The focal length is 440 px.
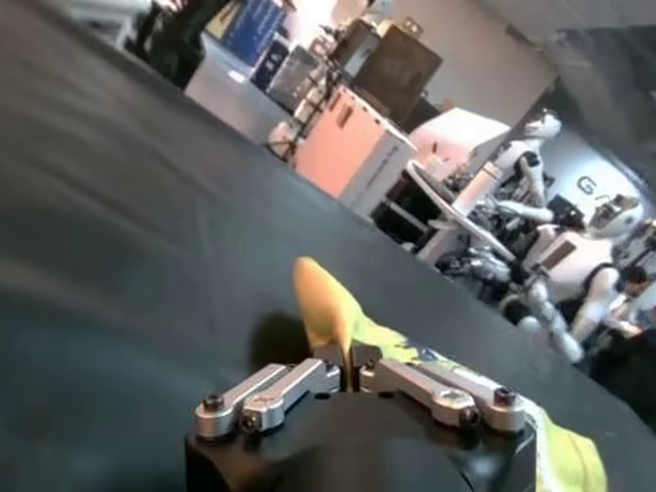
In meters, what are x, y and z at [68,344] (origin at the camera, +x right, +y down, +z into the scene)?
(-0.102, 0.039, 0.172)

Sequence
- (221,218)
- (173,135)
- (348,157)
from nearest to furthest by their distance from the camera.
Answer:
(221,218), (173,135), (348,157)

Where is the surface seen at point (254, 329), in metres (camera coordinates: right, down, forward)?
(-0.043, 0.049, 0.256)

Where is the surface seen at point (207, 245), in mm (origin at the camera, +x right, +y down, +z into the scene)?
(-81, 0, 296)

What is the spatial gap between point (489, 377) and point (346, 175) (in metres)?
0.886

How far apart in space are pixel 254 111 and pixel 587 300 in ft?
12.119

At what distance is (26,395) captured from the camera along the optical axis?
0.146 m

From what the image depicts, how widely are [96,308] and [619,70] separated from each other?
306.19 inches

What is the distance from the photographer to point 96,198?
0.258 meters

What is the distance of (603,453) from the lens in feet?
1.597

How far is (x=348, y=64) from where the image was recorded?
3.012 meters

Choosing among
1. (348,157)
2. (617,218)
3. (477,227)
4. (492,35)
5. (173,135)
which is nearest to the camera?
(173,135)

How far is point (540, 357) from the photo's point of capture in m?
0.640

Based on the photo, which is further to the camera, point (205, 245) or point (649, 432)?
point (649, 432)

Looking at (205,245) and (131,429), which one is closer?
(131,429)

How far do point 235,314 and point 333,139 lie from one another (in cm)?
131.7

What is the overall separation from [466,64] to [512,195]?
5.137 meters

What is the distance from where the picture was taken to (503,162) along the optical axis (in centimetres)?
287.0

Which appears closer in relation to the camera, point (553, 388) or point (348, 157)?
point (553, 388)

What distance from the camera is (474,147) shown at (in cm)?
234.9

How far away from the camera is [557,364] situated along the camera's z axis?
680mm

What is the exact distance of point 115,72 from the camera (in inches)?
17.21

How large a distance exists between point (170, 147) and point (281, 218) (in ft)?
0.379
